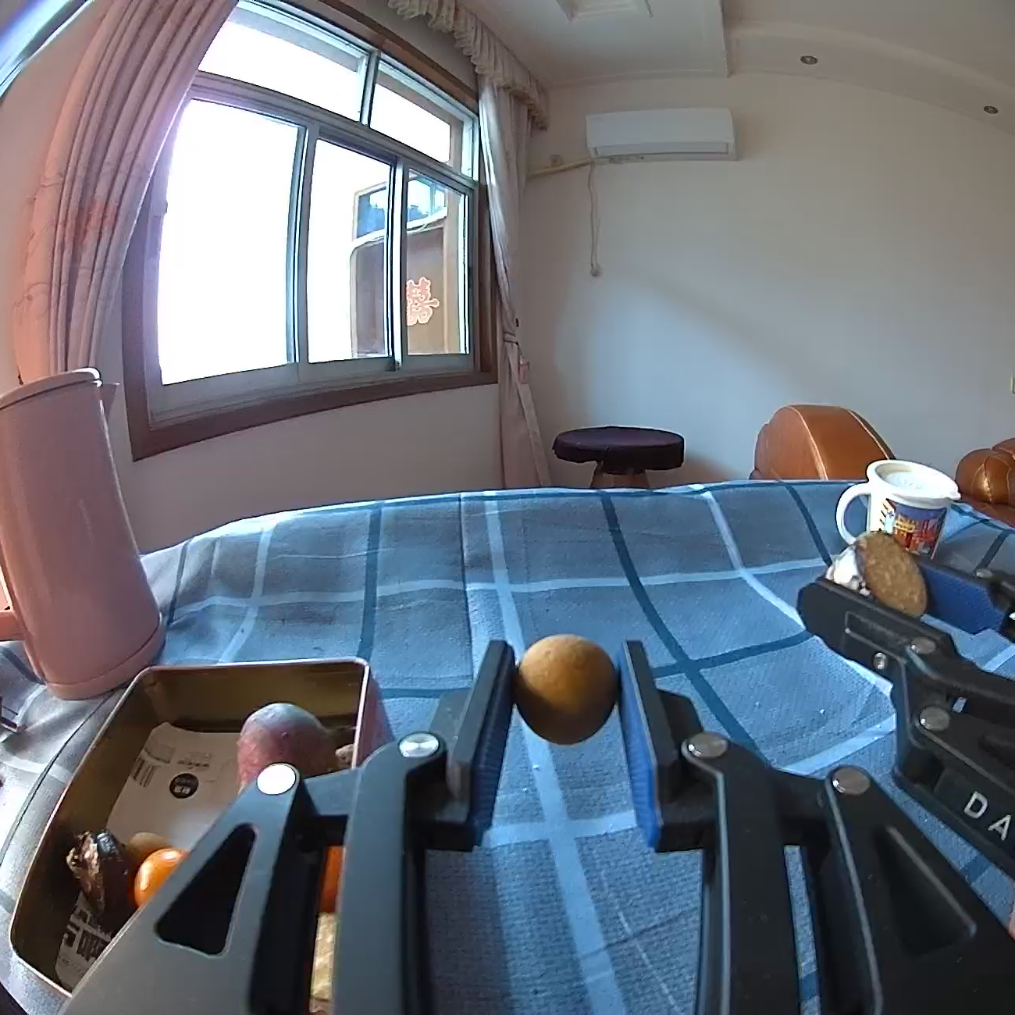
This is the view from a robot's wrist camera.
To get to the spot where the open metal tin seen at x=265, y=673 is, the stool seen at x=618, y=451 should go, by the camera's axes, 15.4 inches left, 17.0 inches down and 72.4 inches back.
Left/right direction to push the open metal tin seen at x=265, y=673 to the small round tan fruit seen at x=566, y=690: right.
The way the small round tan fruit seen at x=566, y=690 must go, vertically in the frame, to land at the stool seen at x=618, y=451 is up.
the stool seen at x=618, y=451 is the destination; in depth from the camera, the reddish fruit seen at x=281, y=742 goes farther
